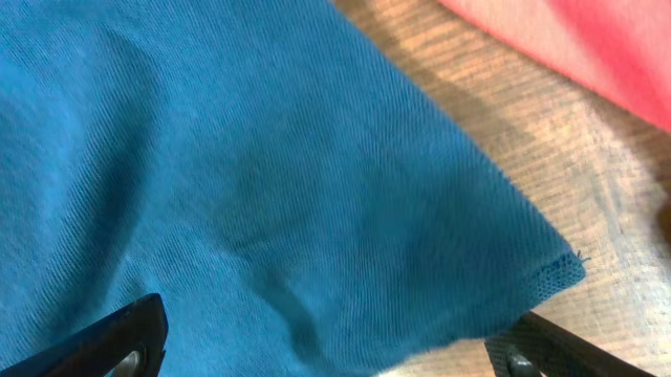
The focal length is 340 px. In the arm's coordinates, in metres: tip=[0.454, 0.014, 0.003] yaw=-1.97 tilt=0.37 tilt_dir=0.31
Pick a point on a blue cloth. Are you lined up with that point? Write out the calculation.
Blue cloth: at (241, 176)
Where the gripper would land: (341, 292)
Offset right in the image ≈ -0.033 m
Offset up in the image ≈ 0.036 m
Image right, in the arm's axes = (cos(yaw), sin(yaw)) = (cos(-1.97), sin(-1.97)) = (-0.389, -0.921)
Image up, in the arm's axes = (-sin(yaw), cos(yaw)) = (0.921, -0.389)
Move = offset right × image right + offset up × image up = -0.033 × (-0.389, -0.921) + 0.036 × (0.921, -0.389) = (0.046, 0.016) m
Target = tip + move = (0.454, 0.014) + (0.046, 0.016) = (0.500, 0.030) m
Distance to move = √(0.046² + 0.016²) = 0.049 m
Lined up (within 0.02 m)? 0.049 ≥ 0.02, so no
